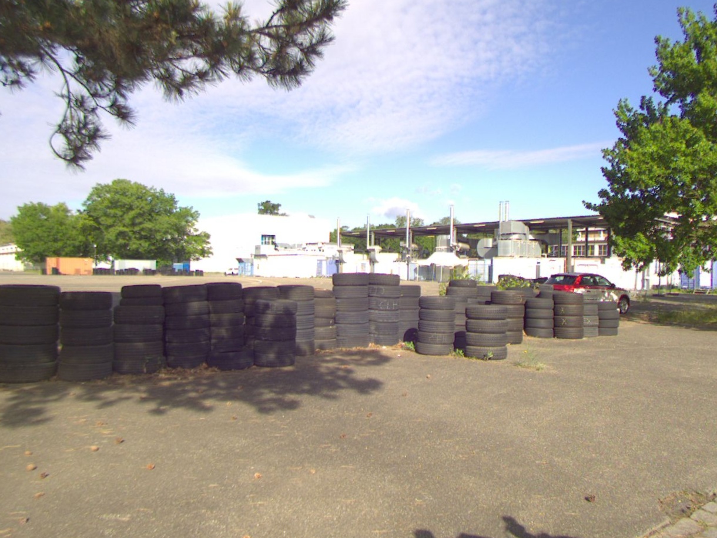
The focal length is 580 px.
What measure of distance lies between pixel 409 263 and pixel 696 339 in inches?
2620

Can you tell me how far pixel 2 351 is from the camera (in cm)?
703

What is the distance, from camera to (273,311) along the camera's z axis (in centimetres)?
840

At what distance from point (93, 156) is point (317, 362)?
4.91 meters

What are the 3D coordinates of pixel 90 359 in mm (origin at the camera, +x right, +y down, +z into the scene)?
(-3384, 1104, 7281)

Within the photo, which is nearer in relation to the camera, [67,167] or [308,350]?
[67,167]

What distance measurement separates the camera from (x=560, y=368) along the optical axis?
8364 millimetres

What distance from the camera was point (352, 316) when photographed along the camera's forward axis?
10.3 meters

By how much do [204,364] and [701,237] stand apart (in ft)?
48.3

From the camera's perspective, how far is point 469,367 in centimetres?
819

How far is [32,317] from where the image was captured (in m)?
7.09

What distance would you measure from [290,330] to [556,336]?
7.00m

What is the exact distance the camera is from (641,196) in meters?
18.7

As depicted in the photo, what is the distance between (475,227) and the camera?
74.6m

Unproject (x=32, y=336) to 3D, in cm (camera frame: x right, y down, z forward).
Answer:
(-402, 80, 708)

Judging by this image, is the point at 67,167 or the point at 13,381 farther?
the point at 13,381

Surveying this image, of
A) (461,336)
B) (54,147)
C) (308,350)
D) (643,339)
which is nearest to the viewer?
(54,147)

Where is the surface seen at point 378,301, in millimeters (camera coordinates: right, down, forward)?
(371, 576, 10704)

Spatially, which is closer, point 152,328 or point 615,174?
point 152,328

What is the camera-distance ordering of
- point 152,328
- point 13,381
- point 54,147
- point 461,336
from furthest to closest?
1. point 461,336
2. point 152,328
3. point 13,381
4. point 54,147

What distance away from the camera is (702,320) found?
17210 mm

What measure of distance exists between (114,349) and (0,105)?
4559 millimetres

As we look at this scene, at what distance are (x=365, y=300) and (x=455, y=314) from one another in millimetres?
1615
